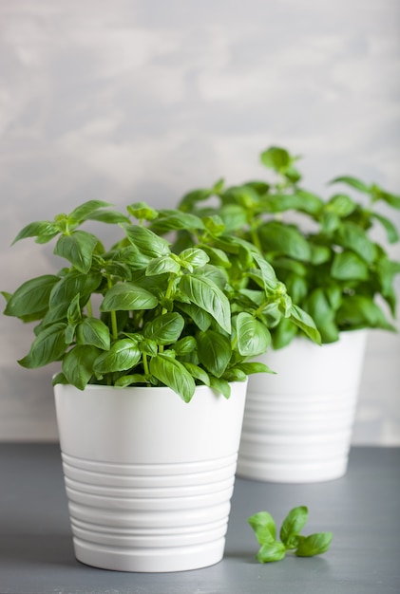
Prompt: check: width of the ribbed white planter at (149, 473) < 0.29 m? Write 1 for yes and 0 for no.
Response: 1

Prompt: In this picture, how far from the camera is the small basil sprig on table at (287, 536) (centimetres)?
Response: Approximately 90.5 cm

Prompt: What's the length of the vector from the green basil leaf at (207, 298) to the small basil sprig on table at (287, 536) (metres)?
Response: Approximately 0.207 m

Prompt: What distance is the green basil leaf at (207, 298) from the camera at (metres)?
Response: Approximately 0.819 m

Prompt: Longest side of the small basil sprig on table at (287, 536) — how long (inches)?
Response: Approximately 2.3 in

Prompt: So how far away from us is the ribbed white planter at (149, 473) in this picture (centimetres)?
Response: Approximately 84.5 cm

